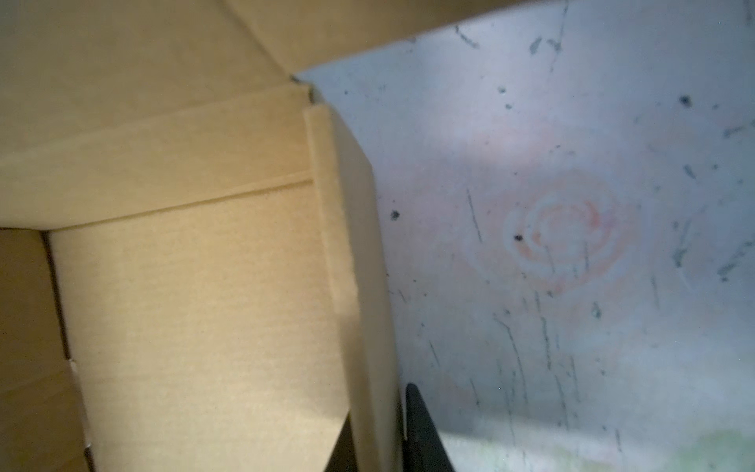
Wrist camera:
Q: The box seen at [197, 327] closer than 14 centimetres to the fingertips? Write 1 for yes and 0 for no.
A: 1
